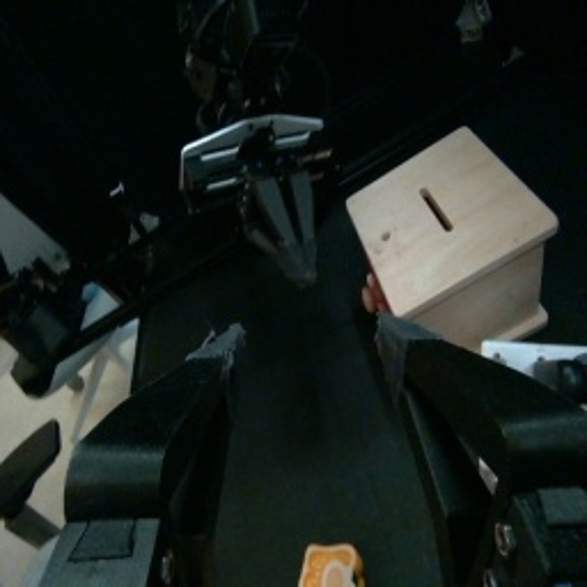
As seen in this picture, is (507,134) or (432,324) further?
(507,134)

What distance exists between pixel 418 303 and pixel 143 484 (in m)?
0.282

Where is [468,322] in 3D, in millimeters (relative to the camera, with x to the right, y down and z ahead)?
(169, 22, 349)

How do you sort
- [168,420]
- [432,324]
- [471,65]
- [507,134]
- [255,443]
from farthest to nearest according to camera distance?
[471,65], [507,134], [255,443], [432,324], [168,420]

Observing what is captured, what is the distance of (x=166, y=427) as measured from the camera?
0.259 ft

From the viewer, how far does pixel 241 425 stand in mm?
459

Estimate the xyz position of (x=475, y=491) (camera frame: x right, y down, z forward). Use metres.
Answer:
(0.052, 0.044, 0.104)

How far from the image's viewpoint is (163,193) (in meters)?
0.789

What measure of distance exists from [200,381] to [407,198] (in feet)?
1.105

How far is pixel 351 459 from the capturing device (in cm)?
38.7

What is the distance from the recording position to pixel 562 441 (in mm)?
72

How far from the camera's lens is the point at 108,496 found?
7.1cm

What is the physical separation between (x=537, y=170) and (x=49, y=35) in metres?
0.791

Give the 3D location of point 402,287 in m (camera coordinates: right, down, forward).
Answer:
(0.098, -0.003, 0.330)

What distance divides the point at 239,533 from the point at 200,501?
32.7 cm

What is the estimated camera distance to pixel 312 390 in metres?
0.447

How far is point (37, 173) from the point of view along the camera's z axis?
639 millimetres

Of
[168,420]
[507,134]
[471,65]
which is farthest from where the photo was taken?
[471,65]

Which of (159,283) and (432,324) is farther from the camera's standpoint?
(159,283)

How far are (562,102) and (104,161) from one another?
814 mm

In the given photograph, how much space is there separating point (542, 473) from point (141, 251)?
823 millimetres

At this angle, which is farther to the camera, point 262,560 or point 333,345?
point 333,345

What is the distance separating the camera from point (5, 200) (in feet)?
2.181
